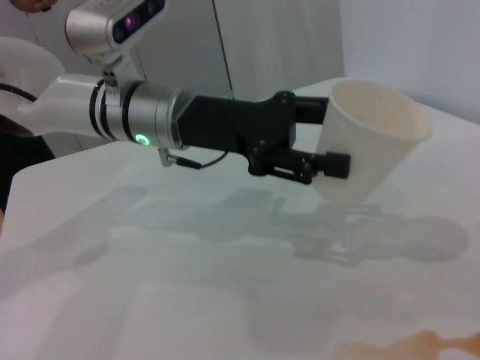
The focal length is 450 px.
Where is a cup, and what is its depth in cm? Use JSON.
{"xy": [364, 135], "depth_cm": 31.8}
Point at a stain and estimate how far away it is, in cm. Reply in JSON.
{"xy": [425, 345], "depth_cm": 32.1}
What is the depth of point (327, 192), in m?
0.37
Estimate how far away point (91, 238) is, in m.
0.51
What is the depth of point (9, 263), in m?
0.49
